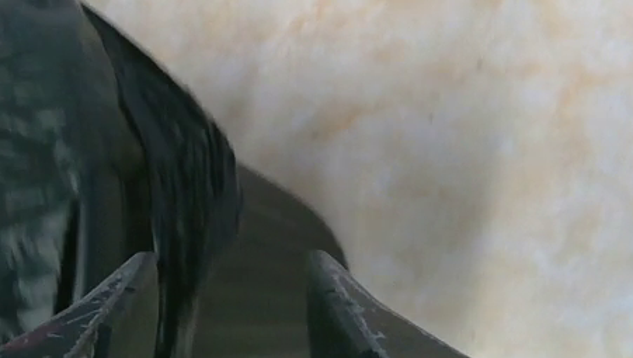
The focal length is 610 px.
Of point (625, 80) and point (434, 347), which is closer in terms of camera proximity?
point (434, 347)

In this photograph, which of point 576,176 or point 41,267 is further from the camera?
point 576,176

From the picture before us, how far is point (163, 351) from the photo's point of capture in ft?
0.632

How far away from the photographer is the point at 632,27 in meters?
0.386

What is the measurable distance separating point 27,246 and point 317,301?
106 mm

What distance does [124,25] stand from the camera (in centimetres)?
58.2

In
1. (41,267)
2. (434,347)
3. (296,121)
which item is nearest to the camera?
(434,347)

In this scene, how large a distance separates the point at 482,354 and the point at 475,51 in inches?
7.79

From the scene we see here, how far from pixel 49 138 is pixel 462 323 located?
28.8cm

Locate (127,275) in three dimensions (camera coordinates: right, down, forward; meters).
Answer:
(-0.038, 0.019, 0.117)

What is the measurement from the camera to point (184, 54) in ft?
1.769

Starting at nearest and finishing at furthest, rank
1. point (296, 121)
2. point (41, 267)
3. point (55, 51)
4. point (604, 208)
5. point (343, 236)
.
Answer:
point (41, 267) < point (55, 51) < point (604, 208) < point (343, 236) < point (296, 121)

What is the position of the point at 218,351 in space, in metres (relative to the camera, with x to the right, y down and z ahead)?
(-0.043, 0.074, 0.258)

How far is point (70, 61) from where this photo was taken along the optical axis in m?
0.197

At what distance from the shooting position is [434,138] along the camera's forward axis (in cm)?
42.4

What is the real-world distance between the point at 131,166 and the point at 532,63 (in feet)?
0.985

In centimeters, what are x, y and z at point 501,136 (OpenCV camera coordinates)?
(11.7, -2.7, 40.5)

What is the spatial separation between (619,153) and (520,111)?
62mm

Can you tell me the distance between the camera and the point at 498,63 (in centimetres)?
41.6

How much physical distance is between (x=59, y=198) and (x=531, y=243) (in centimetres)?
29.3

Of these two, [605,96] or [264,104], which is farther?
[264,104]

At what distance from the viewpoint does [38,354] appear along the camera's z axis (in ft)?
0.258

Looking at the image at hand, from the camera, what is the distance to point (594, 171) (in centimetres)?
37.7
